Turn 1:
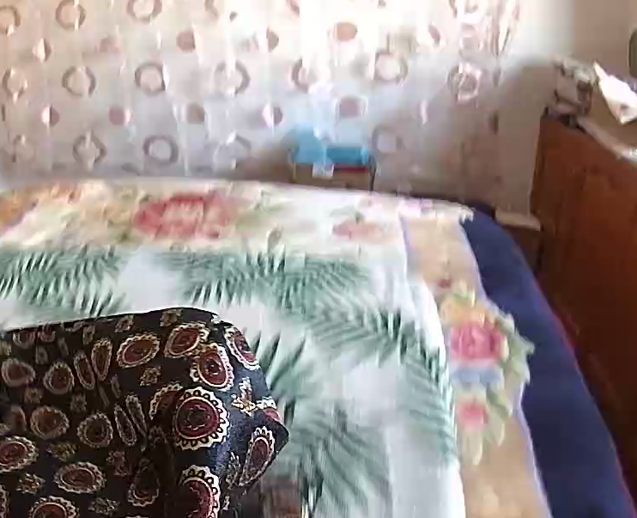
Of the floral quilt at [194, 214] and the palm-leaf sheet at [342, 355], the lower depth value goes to the palm-leaf sheet.
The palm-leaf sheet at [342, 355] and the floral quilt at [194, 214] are 1.01 metres apart.
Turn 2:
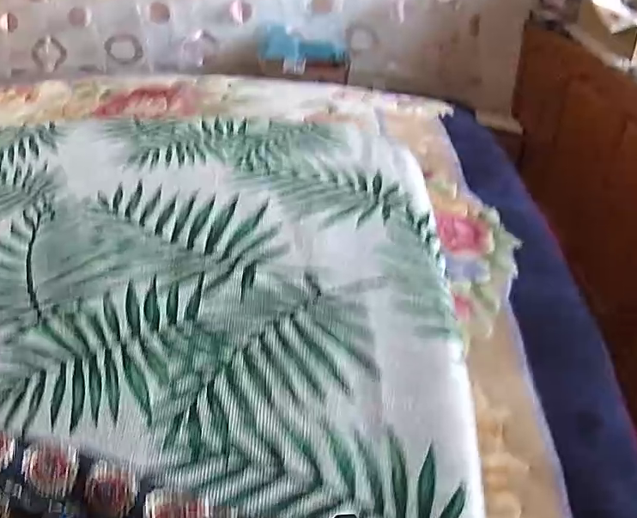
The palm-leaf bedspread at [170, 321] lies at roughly 0.20 metres from the camera.
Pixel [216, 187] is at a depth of 0.29 metres.
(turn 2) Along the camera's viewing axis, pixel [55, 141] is 0.35 metres out.
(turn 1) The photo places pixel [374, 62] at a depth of 1.91 metres.
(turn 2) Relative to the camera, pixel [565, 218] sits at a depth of 1.58 metres.
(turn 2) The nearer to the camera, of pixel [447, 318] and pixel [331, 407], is pixel [331, 407].
